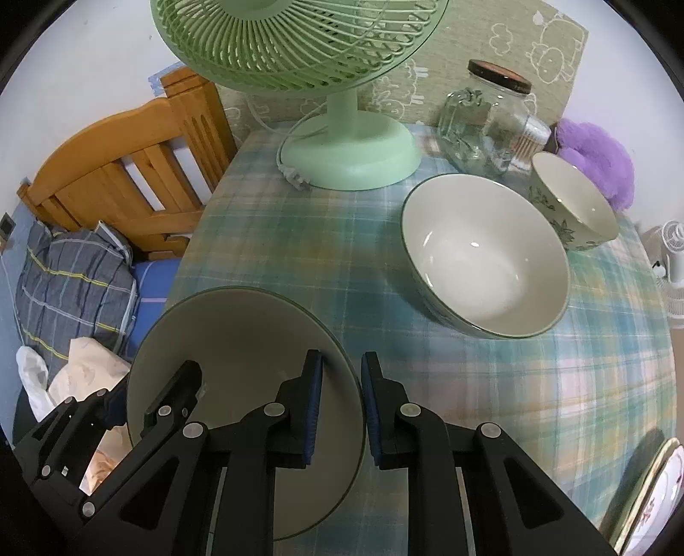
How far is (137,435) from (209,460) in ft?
0.263

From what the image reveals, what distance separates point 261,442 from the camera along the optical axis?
0.062 m

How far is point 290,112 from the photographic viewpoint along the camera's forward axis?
34.1 centimetres

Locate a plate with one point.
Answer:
[658, 492]

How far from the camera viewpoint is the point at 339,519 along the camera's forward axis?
0.129 metres

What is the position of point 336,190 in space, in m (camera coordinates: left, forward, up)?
(0.004, 0.262, 0.106)

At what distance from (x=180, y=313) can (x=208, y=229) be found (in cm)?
15.1

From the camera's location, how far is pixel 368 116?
0.994ft

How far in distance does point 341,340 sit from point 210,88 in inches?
15.91

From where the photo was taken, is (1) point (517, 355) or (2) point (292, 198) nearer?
(1) point (517, 355)

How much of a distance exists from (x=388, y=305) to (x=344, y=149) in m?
0.186

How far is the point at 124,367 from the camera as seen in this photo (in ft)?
1.271

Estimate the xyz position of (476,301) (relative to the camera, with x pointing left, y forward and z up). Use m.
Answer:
(-0.107, 0.187, -0.007)

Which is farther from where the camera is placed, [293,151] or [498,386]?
[293,151]

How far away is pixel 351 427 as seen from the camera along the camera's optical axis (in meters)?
0.104

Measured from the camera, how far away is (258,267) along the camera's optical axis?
0.726 ft

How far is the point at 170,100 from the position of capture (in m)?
0.260

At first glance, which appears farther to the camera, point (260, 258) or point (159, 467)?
point (260, 258)
